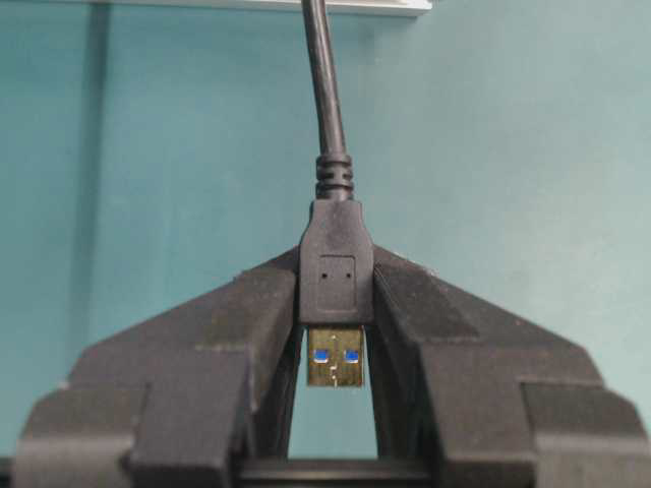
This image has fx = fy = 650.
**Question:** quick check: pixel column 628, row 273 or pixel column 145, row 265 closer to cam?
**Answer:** pixel column 145, row 265

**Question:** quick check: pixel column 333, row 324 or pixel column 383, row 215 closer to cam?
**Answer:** pixel column 333, row 324

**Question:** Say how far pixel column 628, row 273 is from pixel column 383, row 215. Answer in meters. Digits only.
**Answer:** 0.11

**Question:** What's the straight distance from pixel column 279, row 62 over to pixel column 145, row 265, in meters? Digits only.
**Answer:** 0.08

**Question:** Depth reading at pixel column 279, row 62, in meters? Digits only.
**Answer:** 0.23

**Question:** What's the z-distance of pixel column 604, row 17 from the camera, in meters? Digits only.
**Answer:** 0.26

